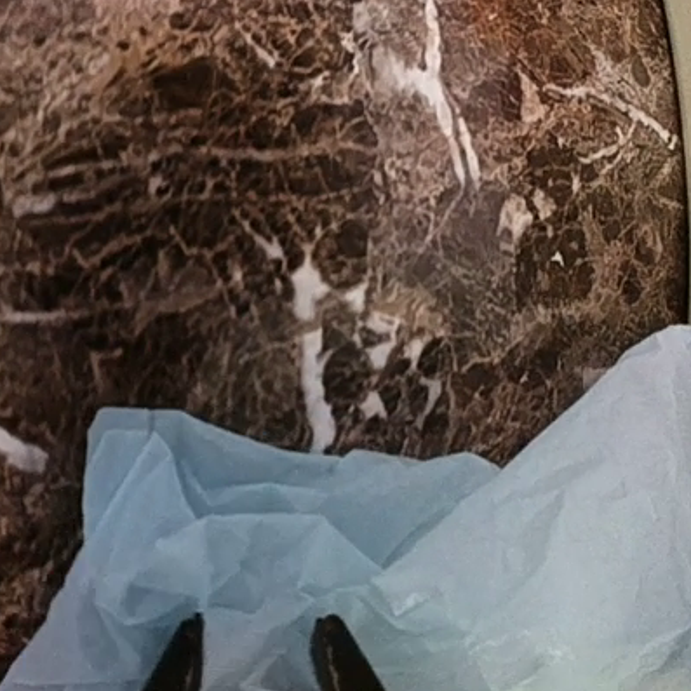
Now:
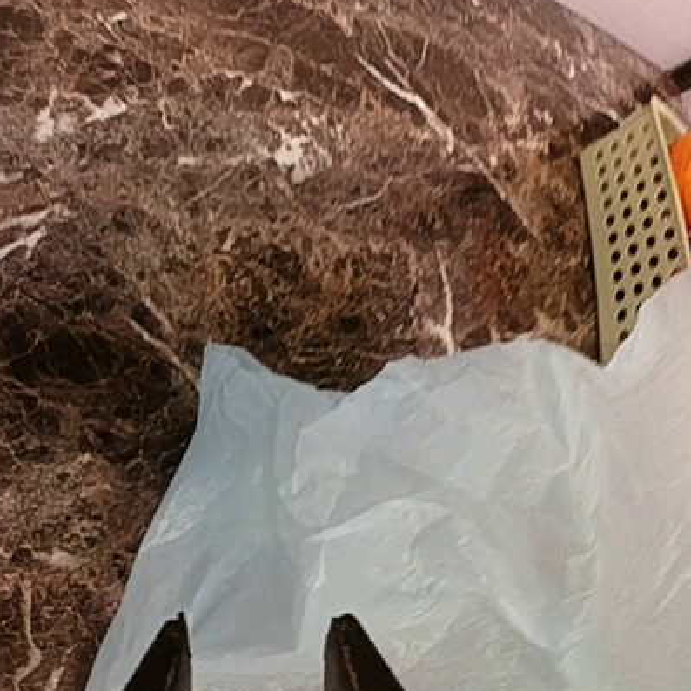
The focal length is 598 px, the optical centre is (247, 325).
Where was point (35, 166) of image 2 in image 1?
out of view
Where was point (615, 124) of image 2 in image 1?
out of view
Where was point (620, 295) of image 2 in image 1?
out of view
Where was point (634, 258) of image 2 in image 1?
out of view
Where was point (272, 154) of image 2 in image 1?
out of view
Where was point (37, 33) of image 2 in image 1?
out of view
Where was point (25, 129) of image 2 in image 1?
out of view
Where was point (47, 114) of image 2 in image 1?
out of view
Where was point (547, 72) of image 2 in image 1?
out of view
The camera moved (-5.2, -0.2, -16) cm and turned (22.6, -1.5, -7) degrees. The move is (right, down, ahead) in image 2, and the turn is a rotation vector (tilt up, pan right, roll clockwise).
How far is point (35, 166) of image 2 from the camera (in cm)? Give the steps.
Match in image 1: out of view, so can't triangulate
Estimated depth ≈ 22.0 cm
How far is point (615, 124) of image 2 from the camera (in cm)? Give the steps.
Match in image 1: out of view, so can't triangulate
Estimated depth ≈ 48.0 cm
